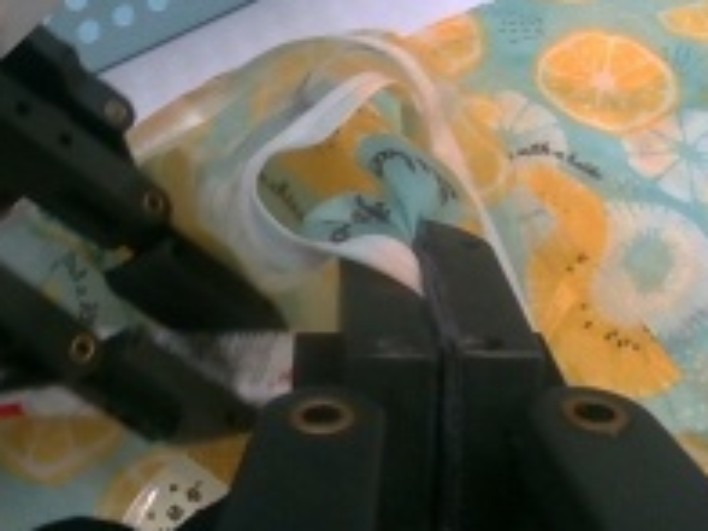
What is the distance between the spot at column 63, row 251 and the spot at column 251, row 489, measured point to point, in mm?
176 millimetres
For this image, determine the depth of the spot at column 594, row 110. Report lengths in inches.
11.1 inches
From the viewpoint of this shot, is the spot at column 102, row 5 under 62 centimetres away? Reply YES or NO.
YES
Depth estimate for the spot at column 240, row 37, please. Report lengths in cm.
32.0 centimetres
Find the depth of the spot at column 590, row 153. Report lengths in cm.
26.8 centimetres
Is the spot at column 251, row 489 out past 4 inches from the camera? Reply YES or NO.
NO
